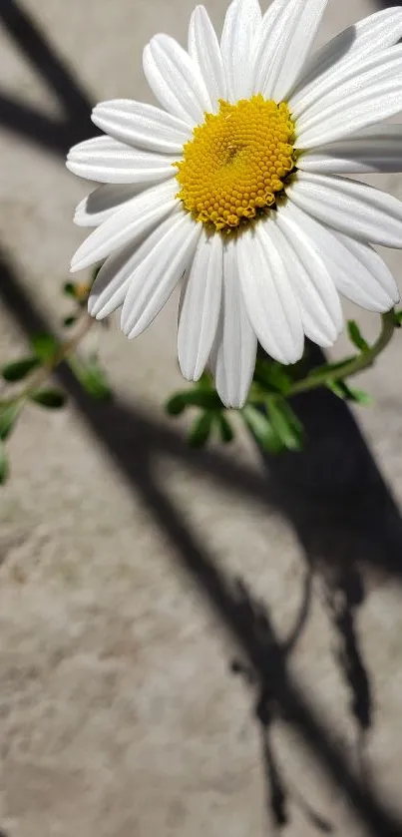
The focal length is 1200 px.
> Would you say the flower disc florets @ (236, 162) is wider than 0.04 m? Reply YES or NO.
NO
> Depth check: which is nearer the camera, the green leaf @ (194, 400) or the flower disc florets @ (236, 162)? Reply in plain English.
Depth-wise, of the green leaf @ (194, 400) and the flower disc florets @ (236, 162), the nearer is the flower disc florets.
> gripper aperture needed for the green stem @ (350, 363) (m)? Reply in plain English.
The green stem @ (350, 363) measures 0.002 m across.
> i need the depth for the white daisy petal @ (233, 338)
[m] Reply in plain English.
The white daisy petal @ (233, 338) is at a depth of 0.137 m.
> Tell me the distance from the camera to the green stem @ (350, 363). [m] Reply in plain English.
The green stem @ (350, 363) lies at roughly 0.168 m from the camera.
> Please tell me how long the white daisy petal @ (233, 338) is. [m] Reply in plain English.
The longest measurement of the white daisy petal @ (233, 338) is around 0.019 m.
